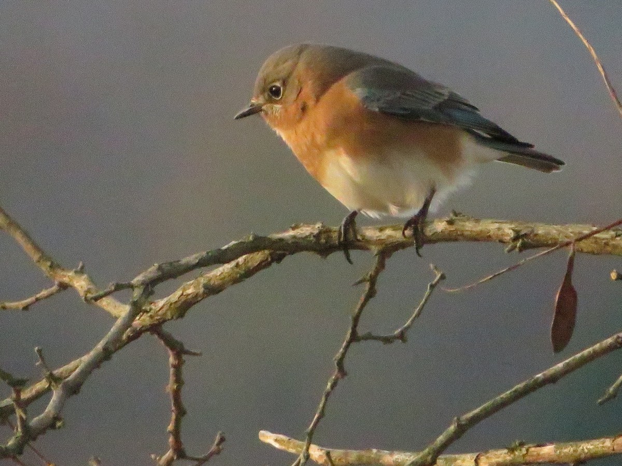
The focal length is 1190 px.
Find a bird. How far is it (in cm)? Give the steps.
Pixel: (379, 133)
Endpoints: (254, 86), (555, 170)
Apparent size = √((555 - 254)² + (170 - 86)²) = 313 px
Actual size ≈ 15.0 cm
Depth = focal length · actual size / apparent size = 1190 · 15.0 / 313 = 57.0 cm
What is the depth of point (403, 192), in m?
0.554
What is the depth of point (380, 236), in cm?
49.0
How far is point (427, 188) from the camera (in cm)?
56.0
